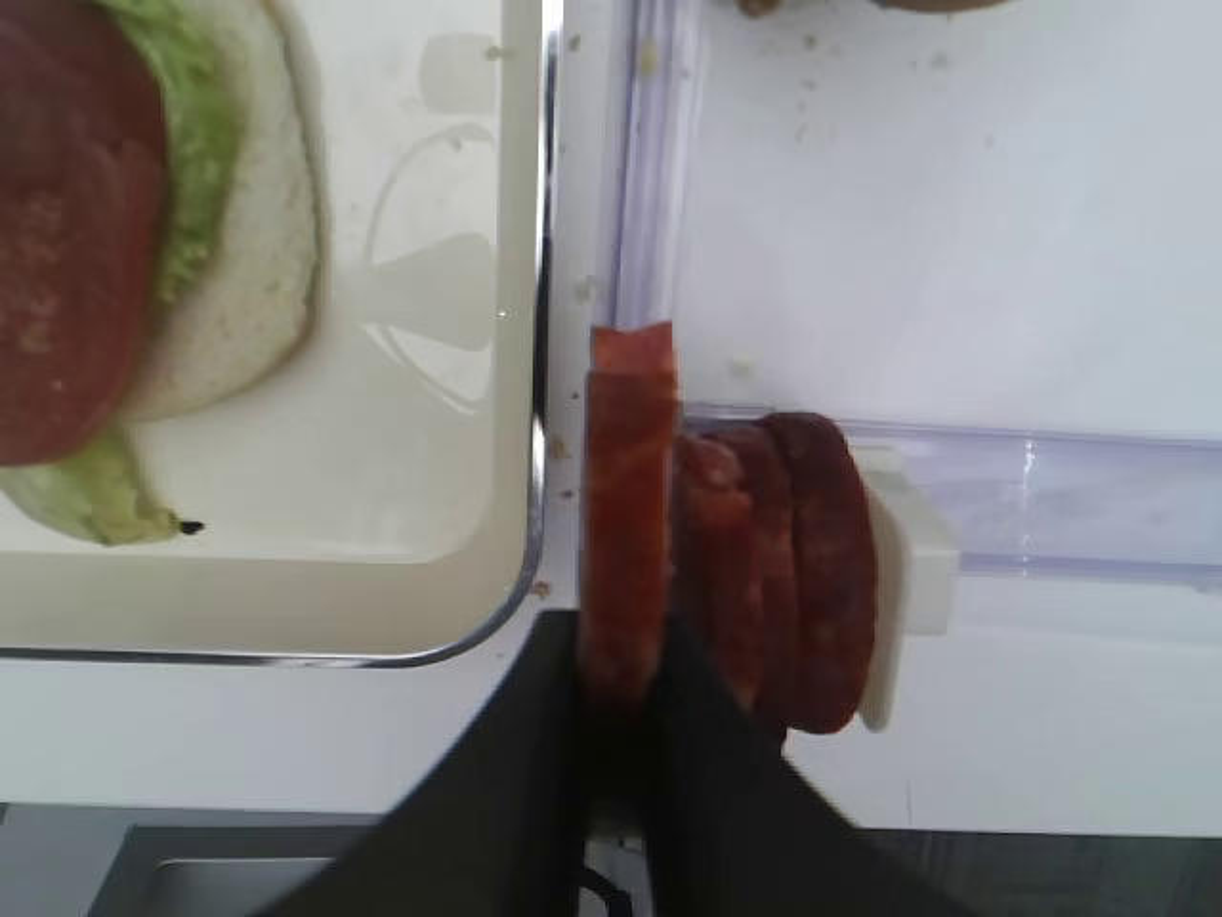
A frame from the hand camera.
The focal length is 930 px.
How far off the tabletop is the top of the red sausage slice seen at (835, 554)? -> 59 millimeters
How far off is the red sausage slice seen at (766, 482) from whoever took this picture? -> 154 millimeters
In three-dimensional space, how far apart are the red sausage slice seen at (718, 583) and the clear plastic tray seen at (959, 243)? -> 94 millimeters
